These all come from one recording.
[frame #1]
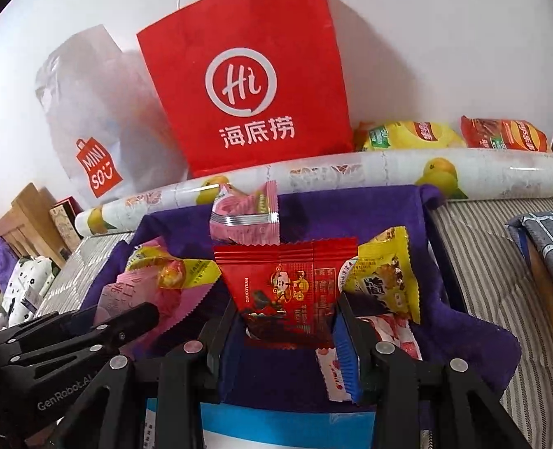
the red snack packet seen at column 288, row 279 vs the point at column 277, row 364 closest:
red snack packet seen at column 288, row 279
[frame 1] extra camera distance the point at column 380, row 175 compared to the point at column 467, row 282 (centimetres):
7
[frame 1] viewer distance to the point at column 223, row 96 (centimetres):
27
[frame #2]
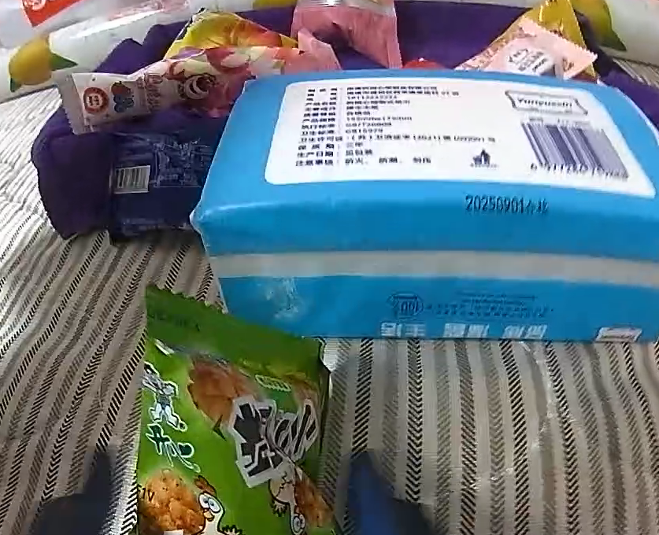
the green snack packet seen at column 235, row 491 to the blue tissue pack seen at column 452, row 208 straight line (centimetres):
8
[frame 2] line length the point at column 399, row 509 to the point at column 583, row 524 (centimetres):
7
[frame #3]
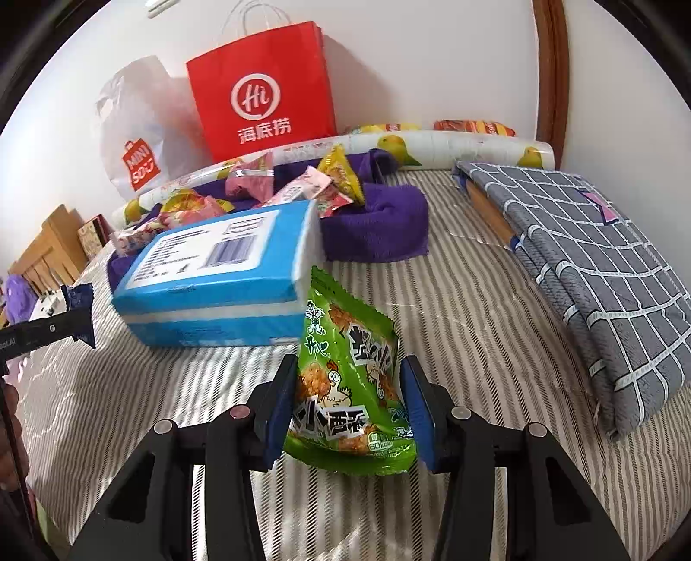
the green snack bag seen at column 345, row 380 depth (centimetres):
9
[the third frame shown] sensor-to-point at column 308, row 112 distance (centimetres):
35
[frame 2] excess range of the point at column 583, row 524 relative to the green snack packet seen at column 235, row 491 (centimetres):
3
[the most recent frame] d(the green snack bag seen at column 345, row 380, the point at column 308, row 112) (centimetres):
41
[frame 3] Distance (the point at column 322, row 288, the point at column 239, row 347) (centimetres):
9
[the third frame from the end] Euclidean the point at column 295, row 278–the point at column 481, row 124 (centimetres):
39
